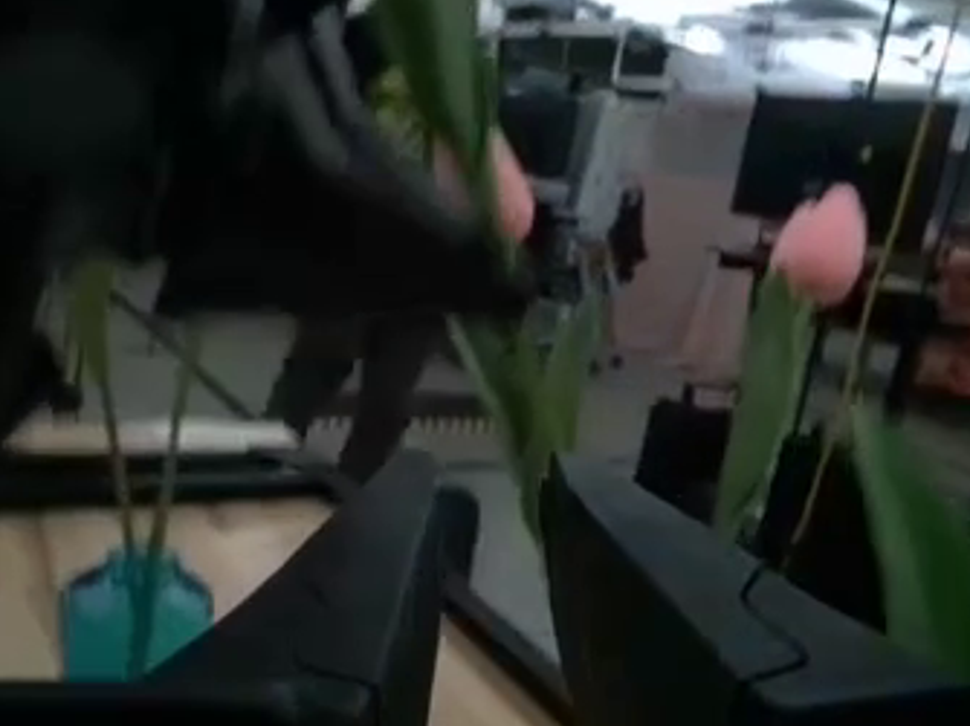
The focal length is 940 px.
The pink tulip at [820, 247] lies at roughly 0.350 meters from the camera.
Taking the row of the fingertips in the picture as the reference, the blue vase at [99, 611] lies below it.
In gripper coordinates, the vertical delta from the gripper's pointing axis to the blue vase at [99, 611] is 0.214 meters down.
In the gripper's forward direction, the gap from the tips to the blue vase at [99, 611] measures 0.258 meters.
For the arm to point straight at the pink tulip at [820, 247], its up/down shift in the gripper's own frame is 0.038 meters down.
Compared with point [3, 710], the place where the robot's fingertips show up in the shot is higher.
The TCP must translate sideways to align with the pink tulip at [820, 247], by 0.143 meters right.
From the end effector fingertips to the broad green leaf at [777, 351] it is 0.260 meters.
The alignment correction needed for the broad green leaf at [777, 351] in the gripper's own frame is 0.122 meters right and 0.070 meters down.
